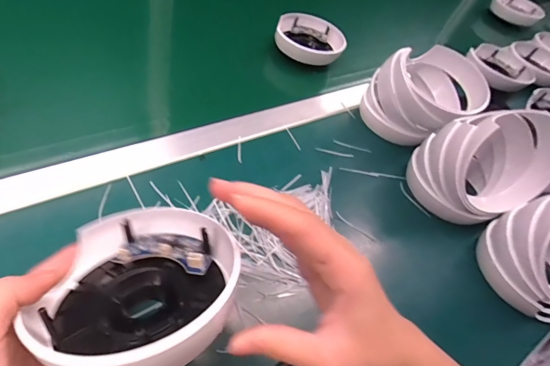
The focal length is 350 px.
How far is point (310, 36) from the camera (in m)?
0.572
